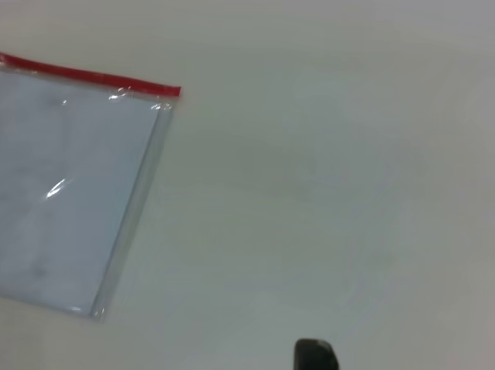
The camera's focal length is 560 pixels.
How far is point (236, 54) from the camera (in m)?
0.578
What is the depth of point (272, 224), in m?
0.510
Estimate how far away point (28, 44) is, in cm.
60.8
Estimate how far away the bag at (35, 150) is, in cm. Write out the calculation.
True size ≈ 24.7 cm
Opposite edges: (5, 297), (54, 65)
Size in the image = √((54 − 5)² + (297 − 65)²) = 237 px
Depth = focal length × true size / size in the image = 560 × 24.7 / 237 = 58.4 cm
